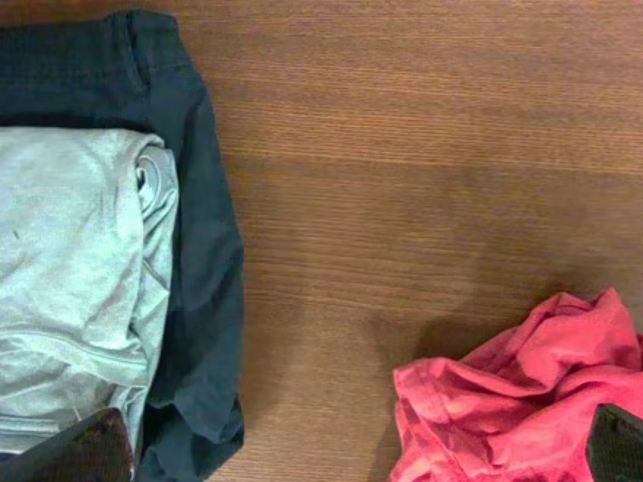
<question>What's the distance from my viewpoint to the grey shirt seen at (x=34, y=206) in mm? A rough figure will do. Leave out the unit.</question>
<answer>294</answer>
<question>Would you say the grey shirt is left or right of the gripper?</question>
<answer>left</answer>
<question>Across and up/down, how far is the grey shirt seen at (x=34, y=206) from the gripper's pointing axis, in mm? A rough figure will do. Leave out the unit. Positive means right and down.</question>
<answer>-205, 25</answer>
